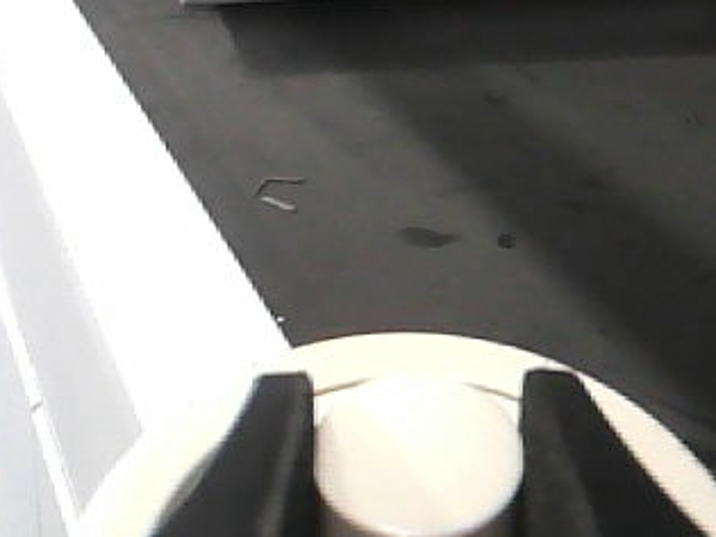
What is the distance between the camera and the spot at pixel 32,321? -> approximately 0.641 m
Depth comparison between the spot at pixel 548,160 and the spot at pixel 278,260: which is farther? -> the spot at pixel 548,160
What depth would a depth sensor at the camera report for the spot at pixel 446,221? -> approximately 0.535 m
